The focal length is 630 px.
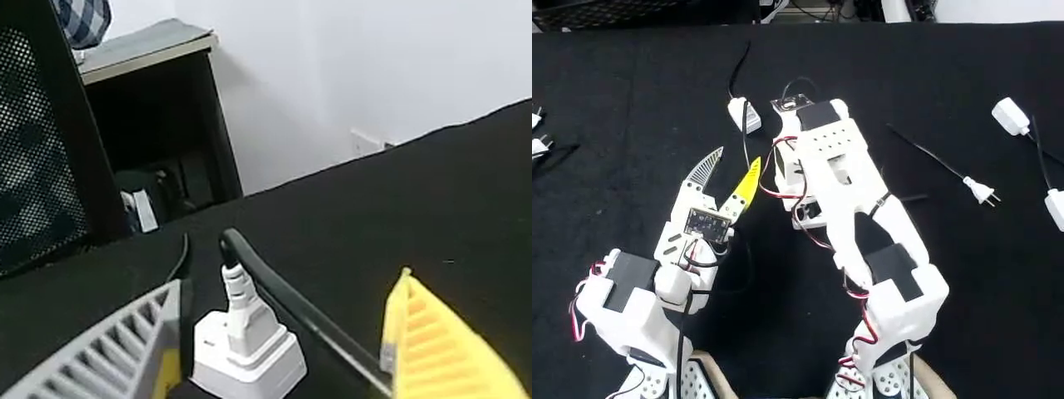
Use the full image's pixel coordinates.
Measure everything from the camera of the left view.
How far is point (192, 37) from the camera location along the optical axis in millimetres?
1437

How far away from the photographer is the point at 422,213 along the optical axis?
13.63 inches

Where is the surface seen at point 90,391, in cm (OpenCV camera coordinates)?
(-2.6, 2.8, 9.2)

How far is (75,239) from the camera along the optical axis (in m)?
0.599

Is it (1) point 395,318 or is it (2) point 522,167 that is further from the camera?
(2) point 522,167

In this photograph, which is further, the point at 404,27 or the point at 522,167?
the point at 404,27

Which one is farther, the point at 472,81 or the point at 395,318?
the point at 472,81

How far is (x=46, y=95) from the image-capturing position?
1.711 feet

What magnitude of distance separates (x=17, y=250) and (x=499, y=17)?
826 millimetres

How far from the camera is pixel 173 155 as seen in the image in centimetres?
157.6

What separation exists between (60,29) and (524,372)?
0.419 metres

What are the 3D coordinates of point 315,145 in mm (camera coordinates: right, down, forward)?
(133, -147, 1741)

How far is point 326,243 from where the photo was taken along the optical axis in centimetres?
33.9

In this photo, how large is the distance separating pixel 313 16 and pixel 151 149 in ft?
1.742

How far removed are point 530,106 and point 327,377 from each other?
11.20 inches

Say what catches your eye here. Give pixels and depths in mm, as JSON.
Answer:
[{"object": "white plug", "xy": [238, 307], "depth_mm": 220}]

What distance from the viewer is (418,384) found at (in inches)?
4.07

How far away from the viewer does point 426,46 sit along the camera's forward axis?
124.0cm
